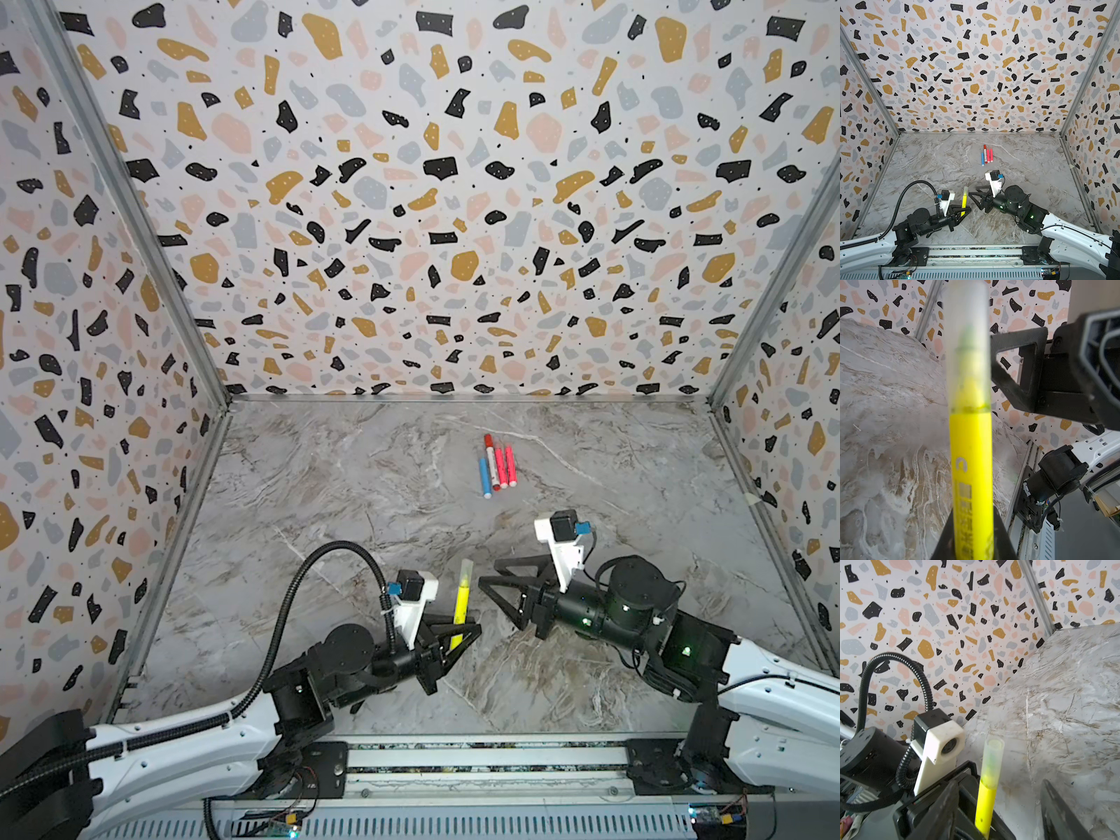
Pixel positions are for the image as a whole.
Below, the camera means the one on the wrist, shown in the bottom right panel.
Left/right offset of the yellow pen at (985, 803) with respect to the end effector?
left: 1 centimeter
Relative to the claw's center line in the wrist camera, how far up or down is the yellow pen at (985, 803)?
down: 4 centimeters
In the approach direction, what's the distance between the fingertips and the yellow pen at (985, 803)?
2 centimeters
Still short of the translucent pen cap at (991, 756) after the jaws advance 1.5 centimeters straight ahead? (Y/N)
Y
